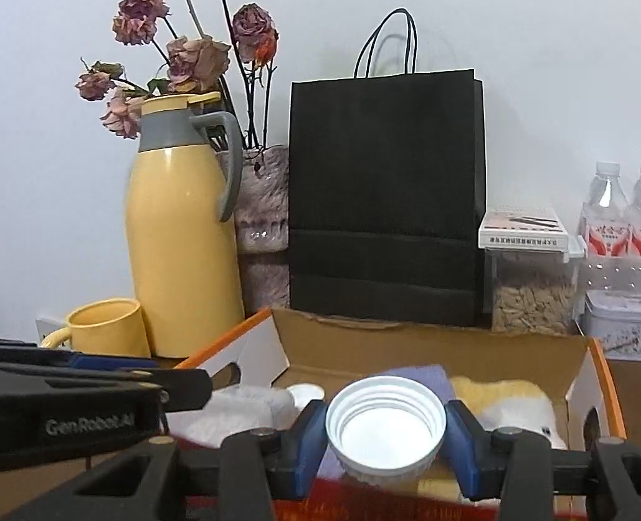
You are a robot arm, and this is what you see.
**Measure the straight-line distance from the white screw lid at pixel (385, 428) to the surface at (398, 110). Answer in a sentence.**
The distance is about 47.0 cm.

**Report the depth value at the white screw lid at pixel (385, 428). Answer in a sentence.**
It's 13.1 cm away.

**Could you check which is nearer to the camera, the surface at (68, 10) or the surface at (407, 91)? Answer in a sentence.**
Pretty sure it's the surface at (407, 91).

